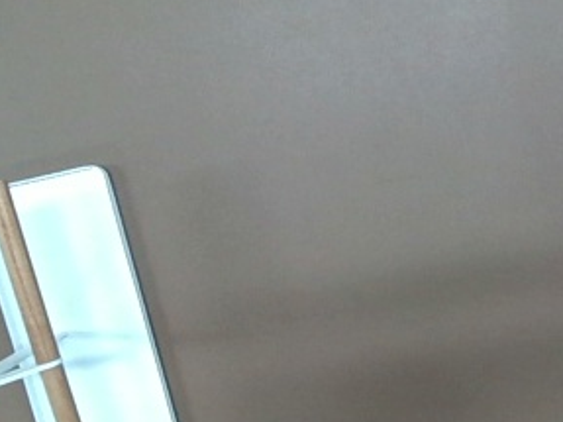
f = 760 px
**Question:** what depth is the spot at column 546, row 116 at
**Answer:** about 52.0 cm

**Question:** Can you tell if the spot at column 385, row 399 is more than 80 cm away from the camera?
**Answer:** no

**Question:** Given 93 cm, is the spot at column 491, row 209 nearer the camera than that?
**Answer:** yes

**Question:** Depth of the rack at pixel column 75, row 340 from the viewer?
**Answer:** about 61.3 cm

